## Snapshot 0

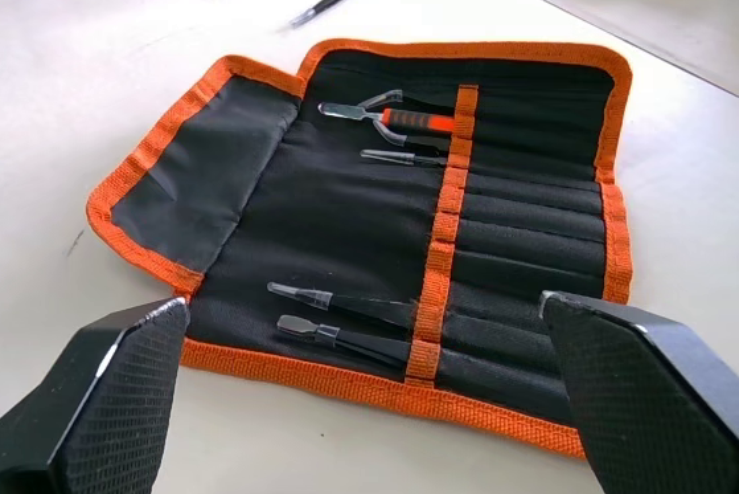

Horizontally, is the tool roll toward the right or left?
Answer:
left
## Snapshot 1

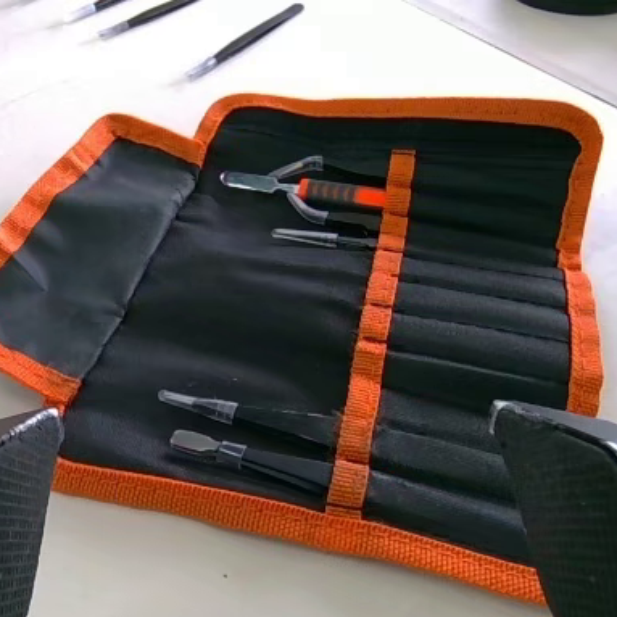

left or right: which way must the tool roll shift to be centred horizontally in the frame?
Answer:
right
